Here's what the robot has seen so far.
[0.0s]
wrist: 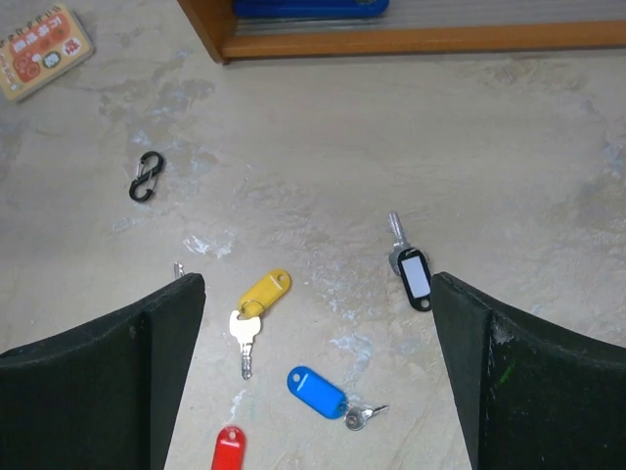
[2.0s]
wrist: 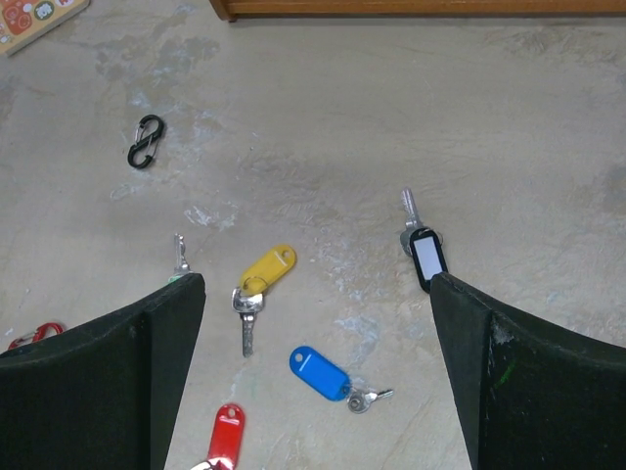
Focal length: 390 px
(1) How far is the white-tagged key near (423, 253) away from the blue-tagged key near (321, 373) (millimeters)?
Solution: 113 millimetres
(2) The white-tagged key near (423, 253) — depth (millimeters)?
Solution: 277 millimetres
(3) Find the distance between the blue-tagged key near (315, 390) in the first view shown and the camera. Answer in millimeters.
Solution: 283 millimetres
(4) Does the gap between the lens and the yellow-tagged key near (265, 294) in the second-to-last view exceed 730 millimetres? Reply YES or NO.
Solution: NO
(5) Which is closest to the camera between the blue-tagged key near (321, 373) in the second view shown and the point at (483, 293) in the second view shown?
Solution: the point at (483, 293) in the second view shown
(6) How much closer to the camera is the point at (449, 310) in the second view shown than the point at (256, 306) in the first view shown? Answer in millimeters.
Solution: 175 millimetres
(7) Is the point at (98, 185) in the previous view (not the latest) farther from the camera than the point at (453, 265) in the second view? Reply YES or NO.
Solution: YES
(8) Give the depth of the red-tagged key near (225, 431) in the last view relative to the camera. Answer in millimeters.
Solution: 277 millimetres
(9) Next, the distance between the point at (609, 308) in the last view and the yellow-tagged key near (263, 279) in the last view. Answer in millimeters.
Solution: 242 millimetres
